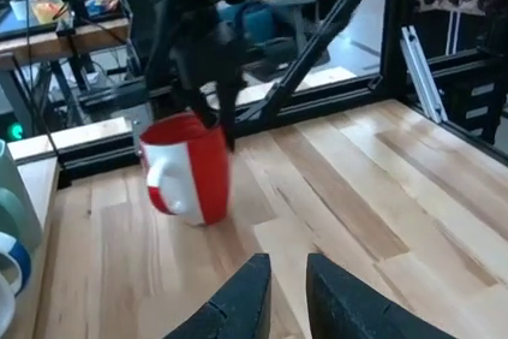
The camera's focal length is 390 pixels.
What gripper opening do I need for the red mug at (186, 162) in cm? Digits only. 8.5
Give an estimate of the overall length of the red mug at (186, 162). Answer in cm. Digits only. 12.3
